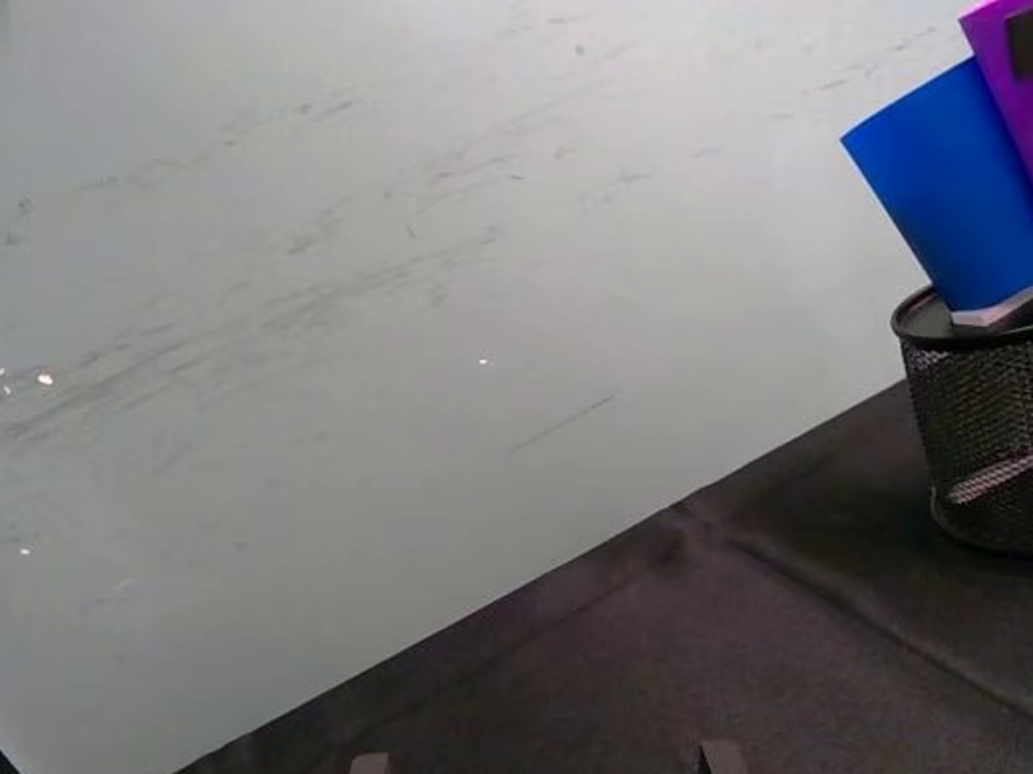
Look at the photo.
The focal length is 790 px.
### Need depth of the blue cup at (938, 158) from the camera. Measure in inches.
It's roughly 10.5 inches from the lens.

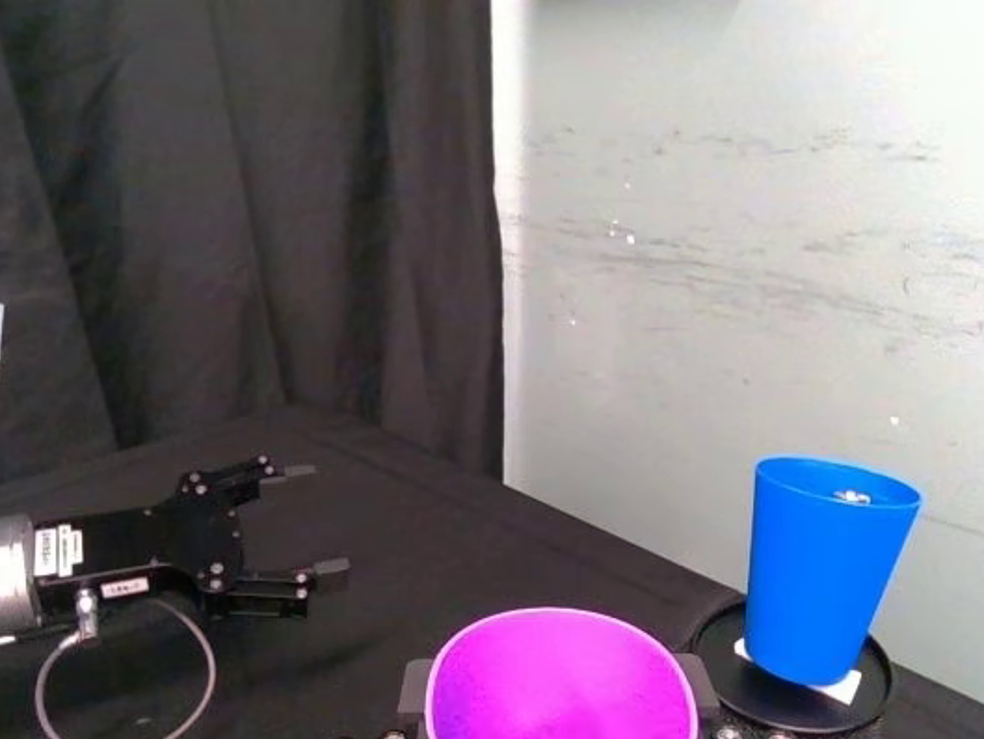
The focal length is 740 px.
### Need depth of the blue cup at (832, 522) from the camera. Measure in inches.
It's roughly 10.6 inches from the lens.

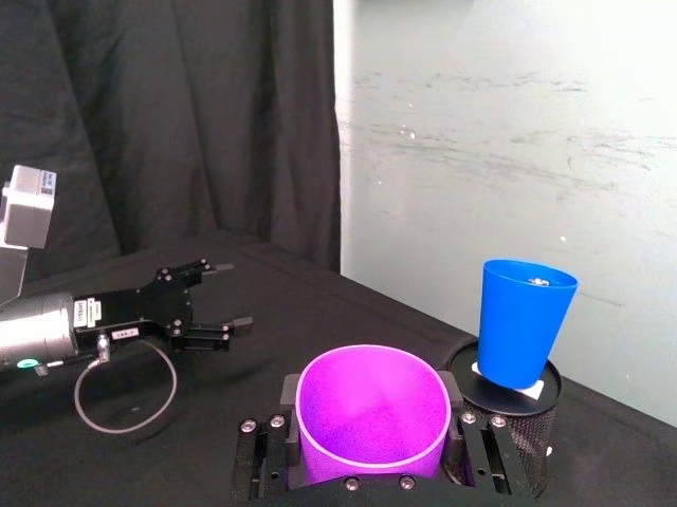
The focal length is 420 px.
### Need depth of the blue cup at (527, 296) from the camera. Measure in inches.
It's roughly 10.6 inches from the lens.

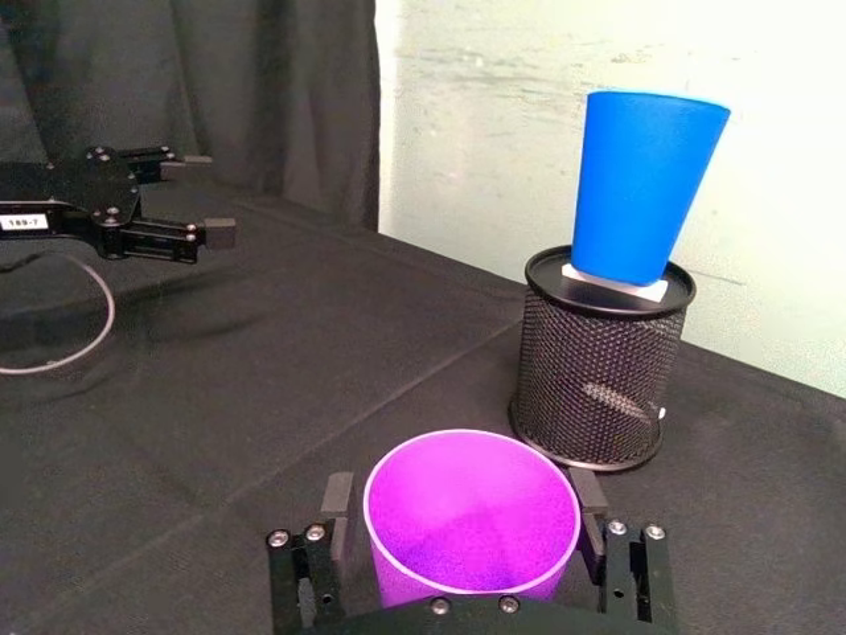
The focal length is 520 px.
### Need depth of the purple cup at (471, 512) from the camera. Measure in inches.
It's roughly 6.7 inches from the lens.

